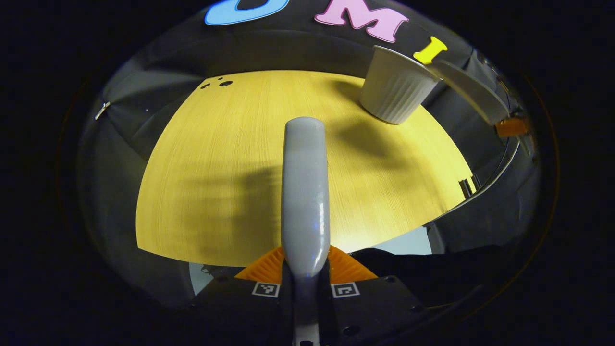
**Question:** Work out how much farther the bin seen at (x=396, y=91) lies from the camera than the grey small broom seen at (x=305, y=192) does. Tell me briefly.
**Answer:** The bin seen at (x=396, y=91) is farther by 6.8in.

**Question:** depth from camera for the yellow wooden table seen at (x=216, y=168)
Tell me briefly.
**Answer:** Its depth is about 9.8in.

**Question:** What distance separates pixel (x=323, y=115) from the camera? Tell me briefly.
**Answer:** Its depth is about 14.3in.

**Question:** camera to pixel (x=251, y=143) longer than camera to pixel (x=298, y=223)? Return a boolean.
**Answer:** True

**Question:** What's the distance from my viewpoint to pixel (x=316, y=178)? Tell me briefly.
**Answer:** Approximately 4.7in.

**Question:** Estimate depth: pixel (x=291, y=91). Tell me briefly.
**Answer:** It's about 16.4in away.

